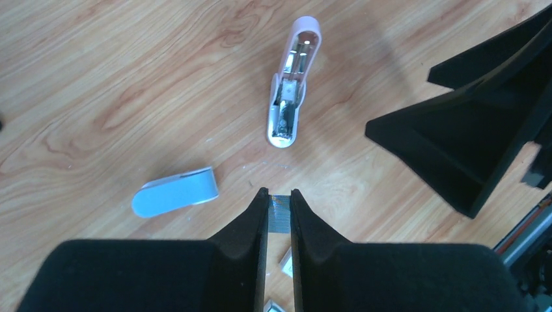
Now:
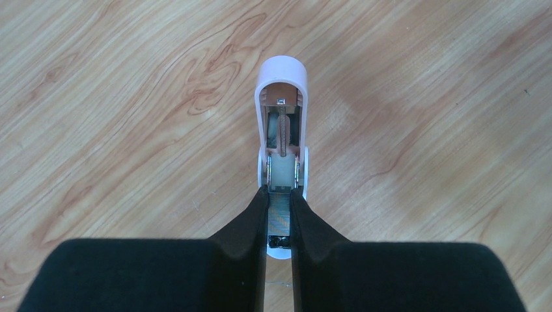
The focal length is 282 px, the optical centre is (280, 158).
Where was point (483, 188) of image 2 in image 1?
hidden
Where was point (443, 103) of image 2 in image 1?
[380, 64]
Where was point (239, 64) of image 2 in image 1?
[258, 16]
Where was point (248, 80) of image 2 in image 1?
[264, 29]
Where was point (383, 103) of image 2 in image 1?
[347, 58]
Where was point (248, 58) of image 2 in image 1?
[265, 14]
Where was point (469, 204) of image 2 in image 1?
hidden
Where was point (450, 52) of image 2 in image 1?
[387, 33]
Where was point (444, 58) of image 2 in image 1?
[384, 36]
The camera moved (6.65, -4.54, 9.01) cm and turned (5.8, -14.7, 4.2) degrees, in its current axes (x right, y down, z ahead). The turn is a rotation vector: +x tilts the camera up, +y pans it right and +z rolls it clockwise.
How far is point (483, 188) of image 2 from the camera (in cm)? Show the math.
In image 1: hidden, so can't triangulate
Estimated depth ~ 17.0 cm
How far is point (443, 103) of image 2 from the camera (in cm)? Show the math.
In image 1: (380, 64)
Lens distortion: small
Without the rotation = (380, 64) rotated by (-5.8, 14.7, -4.2) degrees = (459, 74)
Disparity in y = 74 - 103 = -29 px
Pixels from centre = 74 - 158 = -84 px
Depth = (focal length * move down - pixels from centre * move ahead) / disparity = (282 * (-4.54) - (-84) * 9.01) / (-29) = (-1280.28 - (-756.84)) / (-29) = -523.44 / (-29) = 18.0 cm
